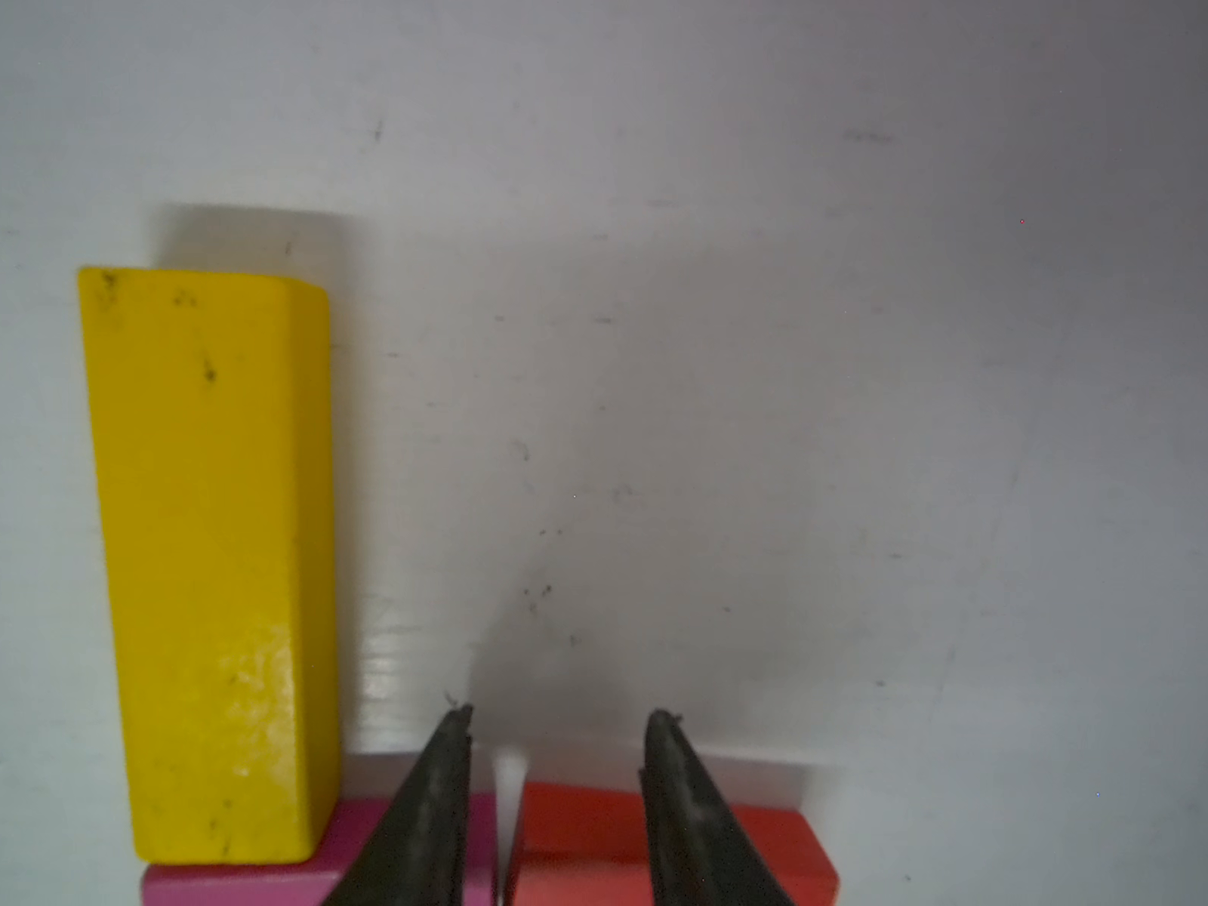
How long does the yellow block @ (205, 347) measure from end to end, in millimeters? A rough figure will do. Don't use digits.
ninety millimetres

Distance of the yellow block @ (205, 347) from the lens, in millimeters? A rough figure will do. Don't use digits.
seventy-two millimetres

